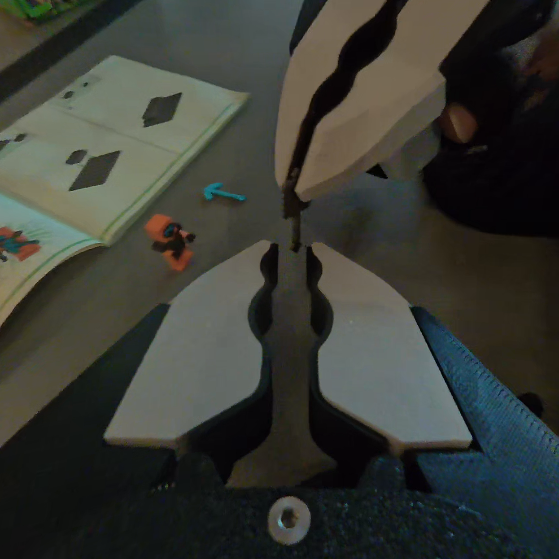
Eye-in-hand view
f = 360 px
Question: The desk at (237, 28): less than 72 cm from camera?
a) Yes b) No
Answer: a

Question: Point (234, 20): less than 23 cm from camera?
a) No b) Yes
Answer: a

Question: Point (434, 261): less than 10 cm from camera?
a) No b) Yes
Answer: a

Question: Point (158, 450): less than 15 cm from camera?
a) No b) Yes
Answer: b

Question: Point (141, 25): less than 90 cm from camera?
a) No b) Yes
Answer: b

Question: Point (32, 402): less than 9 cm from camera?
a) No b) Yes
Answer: a

